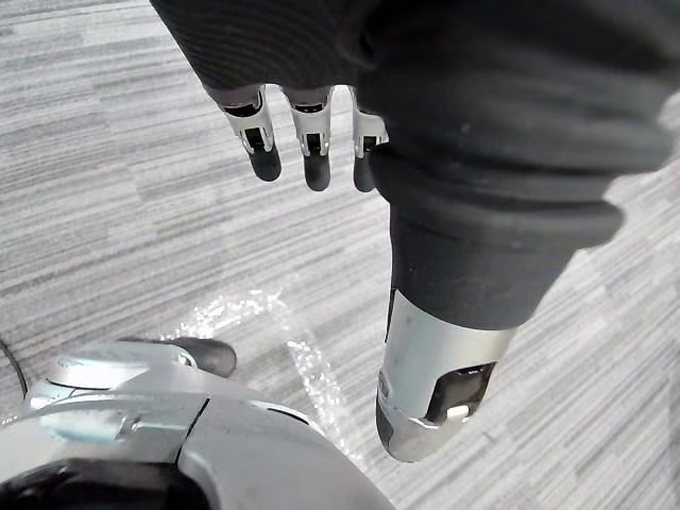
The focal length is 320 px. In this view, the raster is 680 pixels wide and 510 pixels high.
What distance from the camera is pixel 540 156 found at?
0.046 metres

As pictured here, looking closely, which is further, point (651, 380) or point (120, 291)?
point (651, 380)

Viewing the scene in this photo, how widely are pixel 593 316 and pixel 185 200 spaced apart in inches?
41.10

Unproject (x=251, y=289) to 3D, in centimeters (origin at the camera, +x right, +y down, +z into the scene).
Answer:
(-18.8, 4.5, 60.4)

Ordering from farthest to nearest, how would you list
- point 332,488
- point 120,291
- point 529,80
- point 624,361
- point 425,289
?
point 624,361
point 120,291
point 332,488
point 425,289
point 529,80

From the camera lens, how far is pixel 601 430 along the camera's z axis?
816 mm

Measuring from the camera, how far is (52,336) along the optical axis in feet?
1.662

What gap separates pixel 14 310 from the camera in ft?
1.637

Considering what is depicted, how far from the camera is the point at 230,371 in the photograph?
562mm

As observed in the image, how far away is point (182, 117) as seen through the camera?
0.628 metres

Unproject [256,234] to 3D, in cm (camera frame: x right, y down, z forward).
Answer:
(-18.4, -6.1, 62.6)

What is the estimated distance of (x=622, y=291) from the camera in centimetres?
92.7

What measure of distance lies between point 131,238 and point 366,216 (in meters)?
0.449

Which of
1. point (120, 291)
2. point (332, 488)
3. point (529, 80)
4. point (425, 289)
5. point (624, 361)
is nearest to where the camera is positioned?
point (529, 80)

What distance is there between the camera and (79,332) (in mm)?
517

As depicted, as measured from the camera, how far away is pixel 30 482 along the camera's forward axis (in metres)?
0.131

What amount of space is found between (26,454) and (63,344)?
483mm

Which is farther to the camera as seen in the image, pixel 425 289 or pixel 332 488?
pixel 332 488

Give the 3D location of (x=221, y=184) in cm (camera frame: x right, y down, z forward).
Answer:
(-25.3, -15.9, 62.5)

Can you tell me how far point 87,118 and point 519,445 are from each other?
111.3 centimetres

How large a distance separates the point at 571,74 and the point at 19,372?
72.2 cm

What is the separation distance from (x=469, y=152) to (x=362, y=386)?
2.103ft

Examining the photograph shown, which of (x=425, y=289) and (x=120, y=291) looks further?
(x=120, y=291)
